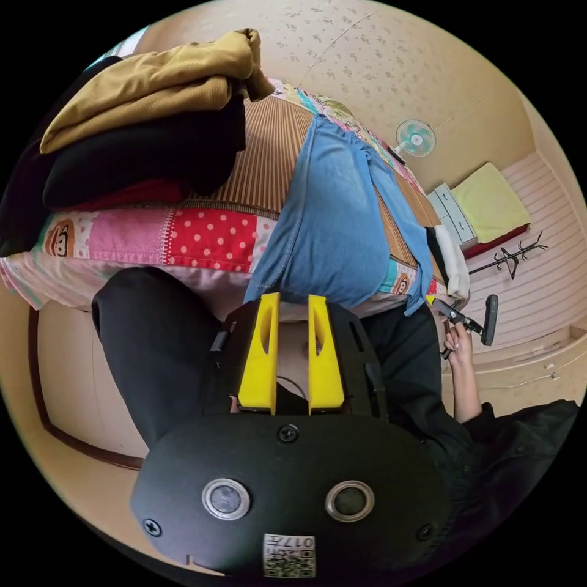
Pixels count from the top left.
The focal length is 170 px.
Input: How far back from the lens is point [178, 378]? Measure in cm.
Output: Approximately 14.8 centimetres.
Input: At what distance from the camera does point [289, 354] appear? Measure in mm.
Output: Approximately 952 millimetres.
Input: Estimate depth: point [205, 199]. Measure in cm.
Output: Approximately 21.3 centimetres.
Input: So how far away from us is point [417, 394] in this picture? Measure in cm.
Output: Approximately 35.7 centimetres.
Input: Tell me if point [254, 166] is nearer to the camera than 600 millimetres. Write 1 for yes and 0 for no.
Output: 1
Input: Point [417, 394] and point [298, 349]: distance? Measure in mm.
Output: Approximately 698 millimetres.
